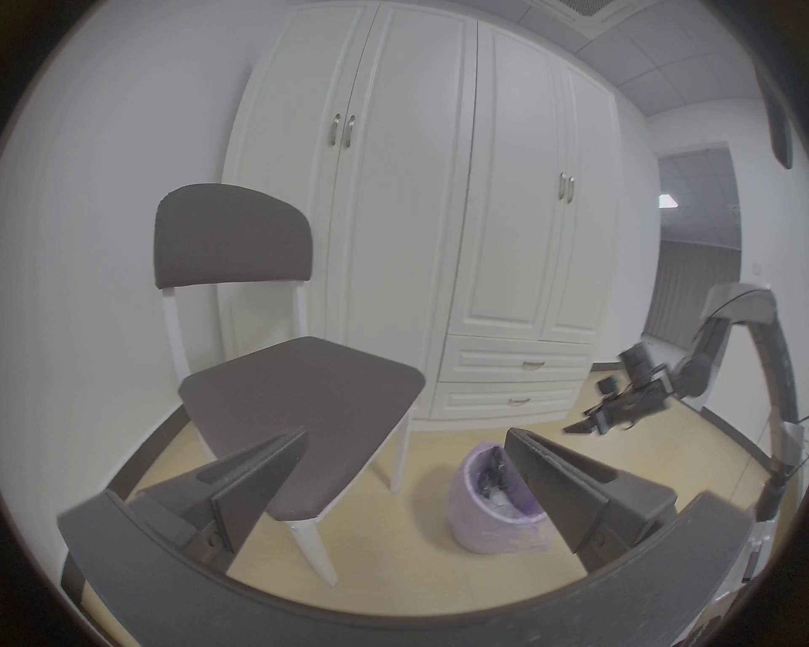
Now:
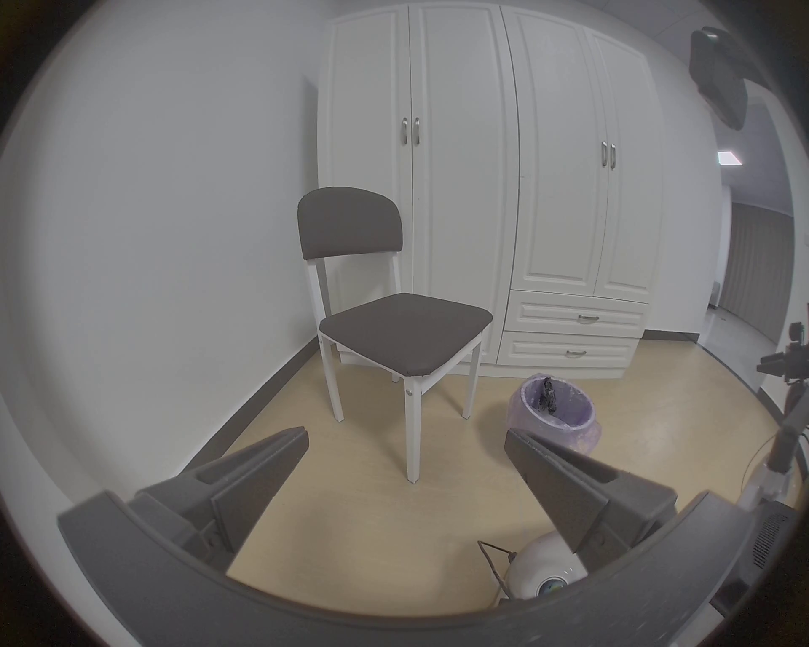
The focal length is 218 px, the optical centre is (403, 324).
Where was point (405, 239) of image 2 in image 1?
[317, 265]
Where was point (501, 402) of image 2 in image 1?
[439, 466]
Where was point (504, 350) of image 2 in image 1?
[438, 403]
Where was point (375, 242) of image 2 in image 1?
[270, 268]
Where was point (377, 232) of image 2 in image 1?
[273, 254]
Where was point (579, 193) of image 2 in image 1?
[533, 225]
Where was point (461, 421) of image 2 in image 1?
[388, 496]
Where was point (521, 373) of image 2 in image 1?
[458, 426]
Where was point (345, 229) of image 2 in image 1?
[224, 246]
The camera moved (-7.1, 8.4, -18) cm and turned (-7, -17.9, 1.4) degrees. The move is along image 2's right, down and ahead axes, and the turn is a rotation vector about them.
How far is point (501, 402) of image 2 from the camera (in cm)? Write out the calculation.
Match in image 1: (439, 466)
Lens distortion: too large to triangulate
Estimated depth ≈ 86.0 cm
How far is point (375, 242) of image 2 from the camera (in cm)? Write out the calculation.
Match in image 1: (270, 268)
Lens distortion: too large to triangulate
Estimated depth ≈ 68.7 cm
